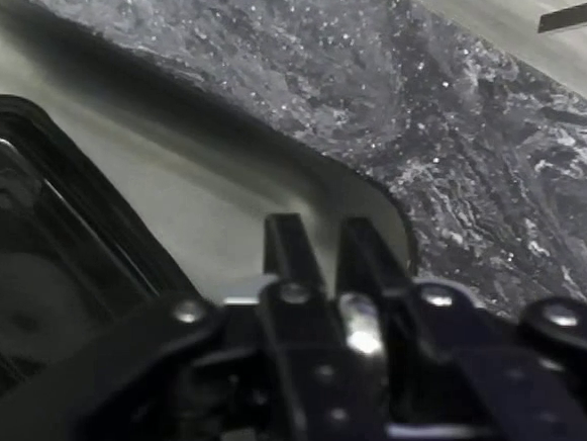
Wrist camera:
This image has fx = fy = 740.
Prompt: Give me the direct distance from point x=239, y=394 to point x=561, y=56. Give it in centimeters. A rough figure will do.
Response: 139 cm.

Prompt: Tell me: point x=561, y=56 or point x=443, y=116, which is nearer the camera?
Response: Point x=443, y=116.

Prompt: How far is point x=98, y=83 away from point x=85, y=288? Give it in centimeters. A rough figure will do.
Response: 13 cm.

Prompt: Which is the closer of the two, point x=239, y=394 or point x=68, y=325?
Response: Point x=239, y=394.

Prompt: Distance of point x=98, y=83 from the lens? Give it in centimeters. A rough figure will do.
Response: 46 cm.

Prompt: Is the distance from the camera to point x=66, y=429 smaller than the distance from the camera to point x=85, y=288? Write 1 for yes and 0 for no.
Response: 1

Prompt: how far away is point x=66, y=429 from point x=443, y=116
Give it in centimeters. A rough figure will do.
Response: 31 cm.

